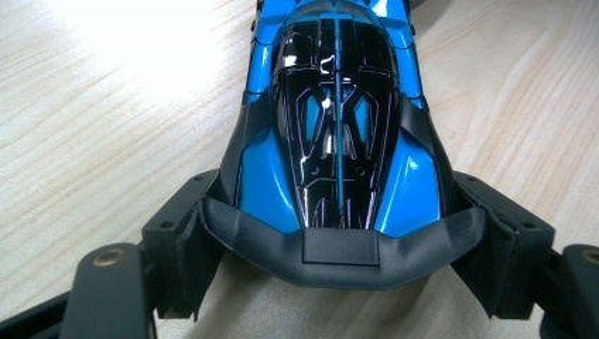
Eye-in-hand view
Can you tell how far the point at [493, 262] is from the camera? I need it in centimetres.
approx. 6.5 cm
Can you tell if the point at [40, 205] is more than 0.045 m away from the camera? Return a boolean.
true
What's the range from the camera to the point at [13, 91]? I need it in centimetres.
approx. 13.7 cm
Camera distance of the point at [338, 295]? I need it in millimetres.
approx. 95 mm
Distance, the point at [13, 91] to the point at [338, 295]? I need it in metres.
approx. 0.165 m
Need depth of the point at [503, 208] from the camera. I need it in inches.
approx. 2.6 in
